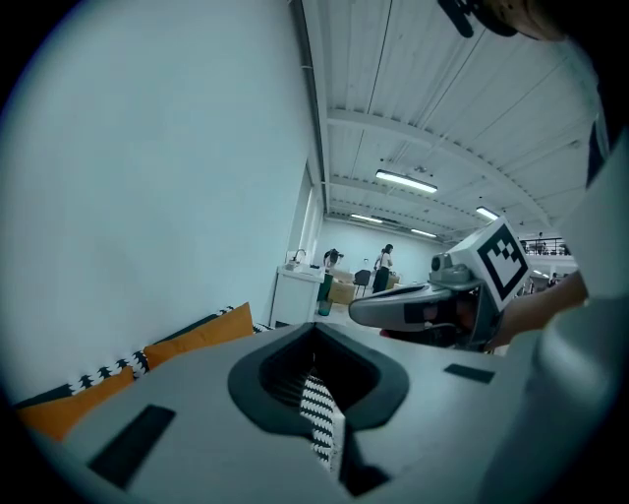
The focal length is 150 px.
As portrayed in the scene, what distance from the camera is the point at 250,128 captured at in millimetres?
630

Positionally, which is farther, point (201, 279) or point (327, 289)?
point (327, 289)

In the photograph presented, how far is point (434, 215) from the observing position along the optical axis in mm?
3585

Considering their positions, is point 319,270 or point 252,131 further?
point 319,270

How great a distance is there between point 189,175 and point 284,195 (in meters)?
0.988

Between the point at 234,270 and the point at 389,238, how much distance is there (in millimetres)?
5041

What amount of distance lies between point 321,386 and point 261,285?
89.0 cm

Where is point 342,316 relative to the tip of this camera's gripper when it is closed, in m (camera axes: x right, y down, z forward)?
(0.515, 1.086, 2.319)

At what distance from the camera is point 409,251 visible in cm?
469.1

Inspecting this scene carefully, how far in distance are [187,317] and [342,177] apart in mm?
3614

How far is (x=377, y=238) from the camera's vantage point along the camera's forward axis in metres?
4.766

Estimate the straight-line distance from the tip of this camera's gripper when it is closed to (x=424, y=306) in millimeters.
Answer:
94

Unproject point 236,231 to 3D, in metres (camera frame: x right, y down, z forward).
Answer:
(-0.426, -0.109, 0.772)

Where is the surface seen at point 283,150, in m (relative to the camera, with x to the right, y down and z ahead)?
(-0.241, -0.843, 1.083)

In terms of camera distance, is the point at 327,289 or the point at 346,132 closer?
the point at 346,132

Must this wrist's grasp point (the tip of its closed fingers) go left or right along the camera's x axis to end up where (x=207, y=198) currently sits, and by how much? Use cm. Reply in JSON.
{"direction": "left", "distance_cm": 44.7}

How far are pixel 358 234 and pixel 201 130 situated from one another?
4860 millimetres

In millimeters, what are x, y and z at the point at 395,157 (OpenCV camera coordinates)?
(1404, -1577, 2068)

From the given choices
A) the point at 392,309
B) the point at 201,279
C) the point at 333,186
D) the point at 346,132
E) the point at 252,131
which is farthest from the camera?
the point at 333,186

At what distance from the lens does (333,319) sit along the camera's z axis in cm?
225.4

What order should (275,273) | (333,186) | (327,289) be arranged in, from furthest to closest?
(333,186), (327,289), (275,273)

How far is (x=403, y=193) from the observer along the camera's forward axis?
3065mm

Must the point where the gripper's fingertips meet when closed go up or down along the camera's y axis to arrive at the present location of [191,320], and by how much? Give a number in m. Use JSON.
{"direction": "down", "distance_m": 0.251}

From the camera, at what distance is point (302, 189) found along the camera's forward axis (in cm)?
251.7

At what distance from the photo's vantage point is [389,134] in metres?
1.423

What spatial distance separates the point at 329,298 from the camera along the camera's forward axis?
3052 mm

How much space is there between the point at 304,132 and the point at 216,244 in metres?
1.591
